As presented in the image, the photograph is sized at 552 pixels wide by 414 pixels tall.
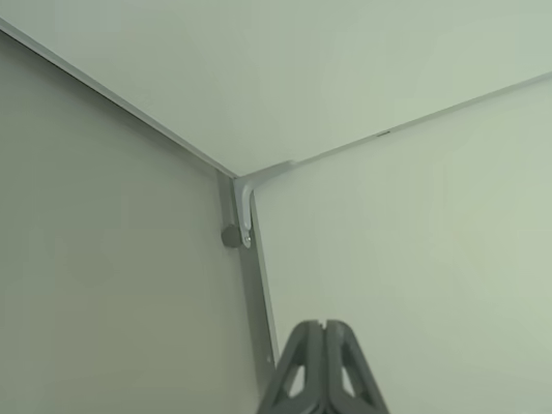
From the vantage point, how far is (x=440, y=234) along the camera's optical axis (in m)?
1.067

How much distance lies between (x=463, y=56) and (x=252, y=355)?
839mm

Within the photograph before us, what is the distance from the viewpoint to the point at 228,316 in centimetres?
122.6

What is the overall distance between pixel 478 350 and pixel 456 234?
247mm

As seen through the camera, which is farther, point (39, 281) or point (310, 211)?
point (310, 211)

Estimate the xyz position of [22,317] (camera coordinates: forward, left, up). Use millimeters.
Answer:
(719, 352, -155)

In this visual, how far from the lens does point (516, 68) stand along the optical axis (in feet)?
3.307

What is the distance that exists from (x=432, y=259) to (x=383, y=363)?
24.7cm

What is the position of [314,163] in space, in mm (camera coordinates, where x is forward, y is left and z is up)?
(1267, -97, 107)

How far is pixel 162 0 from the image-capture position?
2.597 ft

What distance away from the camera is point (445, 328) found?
0.997 m

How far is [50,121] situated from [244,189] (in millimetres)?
516

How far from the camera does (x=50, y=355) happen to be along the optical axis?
28.91 inches

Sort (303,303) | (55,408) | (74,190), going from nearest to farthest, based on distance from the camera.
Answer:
(55,408) → (74,190) → (303,303)

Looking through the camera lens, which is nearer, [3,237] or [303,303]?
[3,237]

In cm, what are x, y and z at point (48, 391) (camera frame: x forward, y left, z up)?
(70.9, 31.8, -26.0)

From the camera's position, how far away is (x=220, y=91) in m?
1.001

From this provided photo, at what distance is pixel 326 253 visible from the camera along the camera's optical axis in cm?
118.2

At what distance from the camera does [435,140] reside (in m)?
1.137

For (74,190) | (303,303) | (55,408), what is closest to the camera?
(55,408)

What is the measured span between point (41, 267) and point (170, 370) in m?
0.322

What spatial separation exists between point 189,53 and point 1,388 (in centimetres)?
59.0
